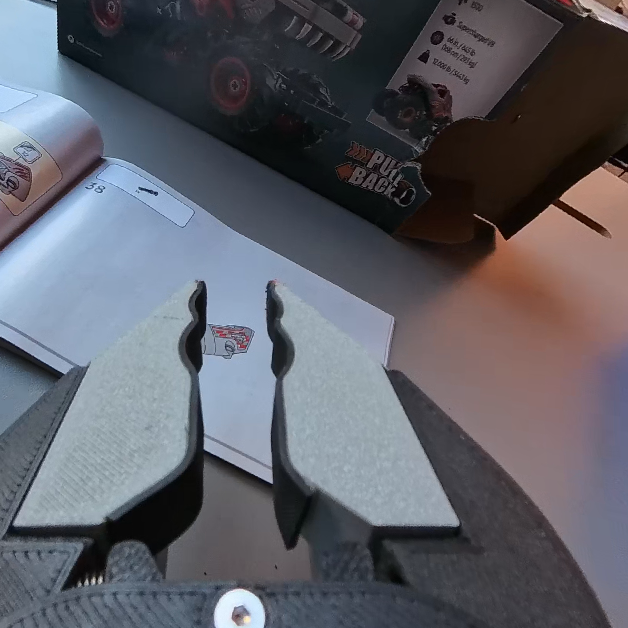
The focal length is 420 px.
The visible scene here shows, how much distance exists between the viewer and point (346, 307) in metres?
0.253

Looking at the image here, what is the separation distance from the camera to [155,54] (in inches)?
10.00

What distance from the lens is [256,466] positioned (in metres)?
0.173

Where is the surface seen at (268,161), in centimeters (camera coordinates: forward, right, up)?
(29.3, -3.4, 10.4)

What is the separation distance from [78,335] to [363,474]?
0.140 metres

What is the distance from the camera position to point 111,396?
0.262 feet

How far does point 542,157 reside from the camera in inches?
12.99

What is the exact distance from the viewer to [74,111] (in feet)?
0.672

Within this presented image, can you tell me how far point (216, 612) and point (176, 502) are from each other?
0.022 meters

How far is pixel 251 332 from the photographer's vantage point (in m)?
0.211

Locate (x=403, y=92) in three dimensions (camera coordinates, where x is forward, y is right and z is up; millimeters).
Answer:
(250, 46, 121)

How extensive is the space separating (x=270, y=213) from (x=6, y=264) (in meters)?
0.154

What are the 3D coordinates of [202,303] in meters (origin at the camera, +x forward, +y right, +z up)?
(0.125, -0.035, 0.003)

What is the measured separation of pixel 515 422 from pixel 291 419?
0.727 ft

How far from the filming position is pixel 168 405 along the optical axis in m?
0.081

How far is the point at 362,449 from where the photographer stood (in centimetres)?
7.8

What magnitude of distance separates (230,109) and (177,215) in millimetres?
92
